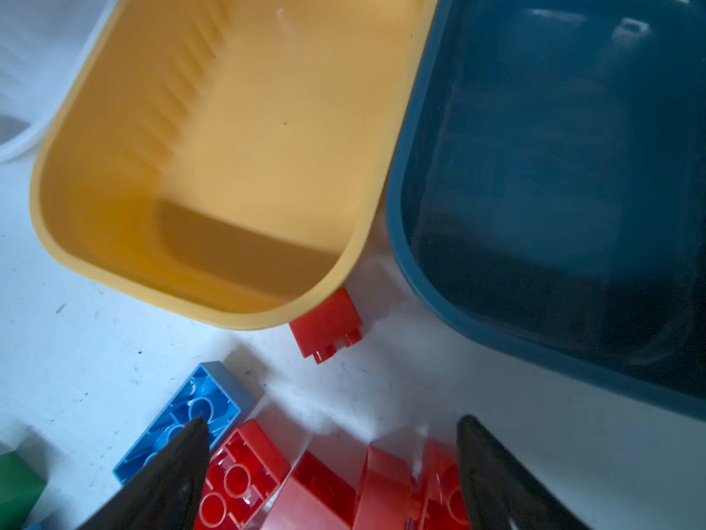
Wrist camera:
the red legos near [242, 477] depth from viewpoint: 14 centimetres.
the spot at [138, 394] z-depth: 17 centimetres.
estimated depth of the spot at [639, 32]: 19 centimetres.
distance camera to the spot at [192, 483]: 8 centimetres.
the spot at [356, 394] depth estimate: 16 centimetres.
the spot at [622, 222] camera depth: 17 centimetres.
